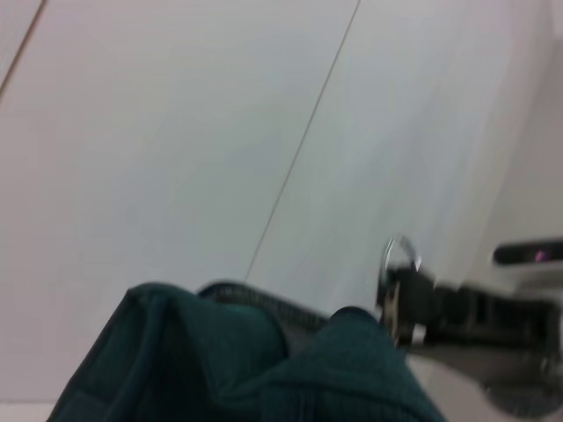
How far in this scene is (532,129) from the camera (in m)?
1.514

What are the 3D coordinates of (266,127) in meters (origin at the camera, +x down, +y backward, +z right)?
(-0.099, -0.618, -0.010)

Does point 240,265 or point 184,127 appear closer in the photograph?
point 184,127

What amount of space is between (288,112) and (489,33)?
657mm

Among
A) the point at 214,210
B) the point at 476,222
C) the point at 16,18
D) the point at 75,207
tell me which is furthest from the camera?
the point at 476,222

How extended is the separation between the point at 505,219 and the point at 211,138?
1157mm

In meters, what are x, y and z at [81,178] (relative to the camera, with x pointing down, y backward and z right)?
(-0.030, -0.452, -0.163)

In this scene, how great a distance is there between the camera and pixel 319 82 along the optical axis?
676 millimetres

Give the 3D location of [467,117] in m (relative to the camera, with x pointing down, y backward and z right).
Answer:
(-0.199, -1.116, 0.396)

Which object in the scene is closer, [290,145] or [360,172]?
[290,145]

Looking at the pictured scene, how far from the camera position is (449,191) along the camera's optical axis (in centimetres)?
115.3

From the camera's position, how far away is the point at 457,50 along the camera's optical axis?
3.235 feet

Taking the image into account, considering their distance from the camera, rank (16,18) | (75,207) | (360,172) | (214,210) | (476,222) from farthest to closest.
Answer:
(476,222) > (360,172) > (214,210) > (75,207) > (16,18)

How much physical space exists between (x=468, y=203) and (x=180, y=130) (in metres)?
0.938

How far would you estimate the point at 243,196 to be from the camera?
0.618 meters

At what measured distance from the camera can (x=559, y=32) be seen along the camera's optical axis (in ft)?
4.994

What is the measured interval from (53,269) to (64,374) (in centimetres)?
11.0

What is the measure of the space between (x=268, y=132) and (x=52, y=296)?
29.4cm

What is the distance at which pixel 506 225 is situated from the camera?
1470mm

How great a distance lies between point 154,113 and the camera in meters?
0.491

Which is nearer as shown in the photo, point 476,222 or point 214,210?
point 214,210

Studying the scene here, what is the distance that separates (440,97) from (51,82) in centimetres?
74.7

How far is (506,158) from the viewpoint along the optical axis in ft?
4.715
